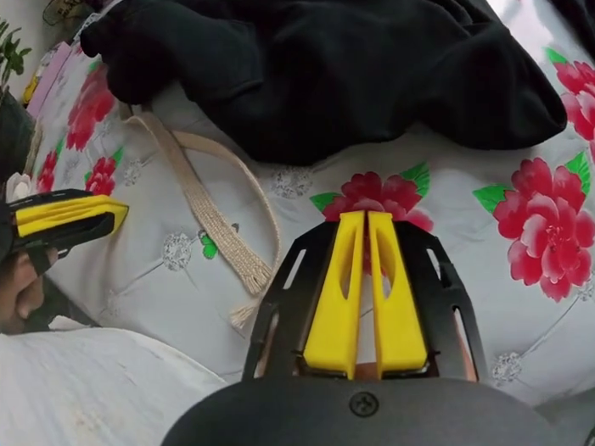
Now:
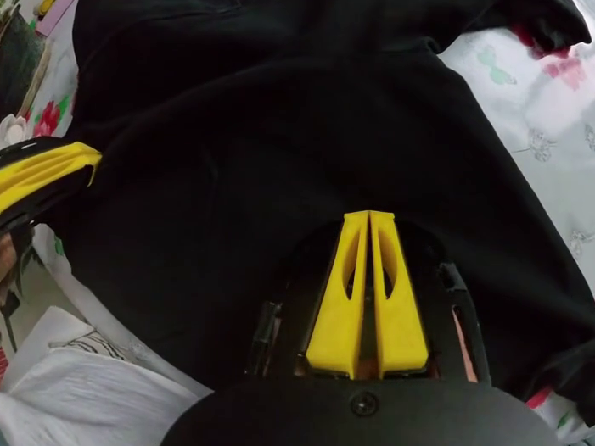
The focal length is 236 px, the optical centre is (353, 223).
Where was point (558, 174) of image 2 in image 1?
hidden
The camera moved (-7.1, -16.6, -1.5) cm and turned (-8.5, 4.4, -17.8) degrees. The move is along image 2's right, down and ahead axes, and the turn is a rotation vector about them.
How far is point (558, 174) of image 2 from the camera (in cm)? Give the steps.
In image 1: hidden, so can't triangulate
Depth by eye ≈ 21.0 cm
